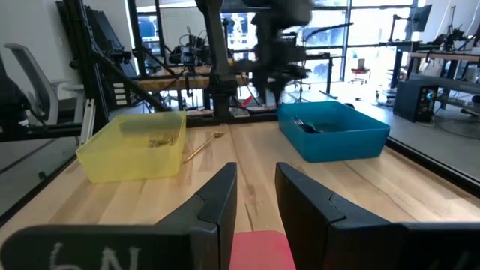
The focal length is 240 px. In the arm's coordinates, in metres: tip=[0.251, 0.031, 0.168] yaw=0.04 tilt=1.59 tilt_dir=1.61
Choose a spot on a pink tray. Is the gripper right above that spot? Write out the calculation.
Pink tray: at (259, 251)
Spot straight below the gripper: below the image
Gap right in the image ≈ 0.006 m
Gap up in the image ≈ 0.133 m
Image right, in the arm's axes = (cos(yaw), sin(yaw)) = (cos(0.04), sin(0.04)) = (0.999, 0.040)
Image up, in the arm's axes = (-sin(yaw), cos(yaw)) = (-0.040, 0.999)
Move = gap right · image right + gap up · image up = 0.006 · (0.999, 0.040) + 0.133 · (-0.040, 0.999) = (0.001, 0.133) m
New position = tip + move = (0.251, 0.031) + (0.001, 0.133) = (0.252, 0.164) m
Length of the move = √(0.001² + 0.133²) = 0.133 m
Lined up (within 0.02 m)? 0.133 ≥ 0.02, so no
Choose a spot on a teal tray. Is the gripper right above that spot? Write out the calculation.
Teal tray: at (338, 135)
Spot straight below the gripper: below the image
Gap right in the image ≈ 0.180 m
Gap up in the image ≈ 0.356 m
Image right, in the arm's axes = (cos(yaw), sin(yaw)) = (cos(0.04), sin(0.04)) = (0.999, 0.040)
Image up, in the arm's axes = (-sin(yaw), cos(yaw)) = (-0.040, 0.999)
Move = gap right · image right + gap up · image up = 0.180 · (0.999, 0.040) + 0.356 · (-0.040, 0.999) = (0.166, 0.363) m
New position = tip + move = (0.251, 0.031) + (0.166, 0.363) = (0.417, 0.394) m
Length of the move = √(0.166² + 0.363²) = 0.399 m
Lined up (within 0.02 m)? 0.399 ≥ 0.02, so no
